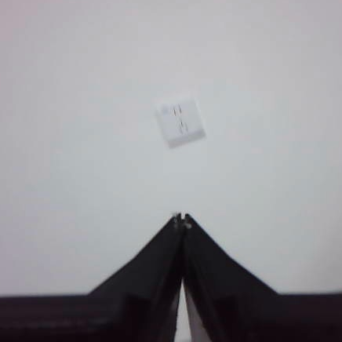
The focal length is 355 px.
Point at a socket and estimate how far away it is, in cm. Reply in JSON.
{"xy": [180, 121], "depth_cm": 73.9}
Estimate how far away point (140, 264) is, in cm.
9.2
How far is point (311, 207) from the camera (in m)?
0.796
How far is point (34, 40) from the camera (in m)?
0.702
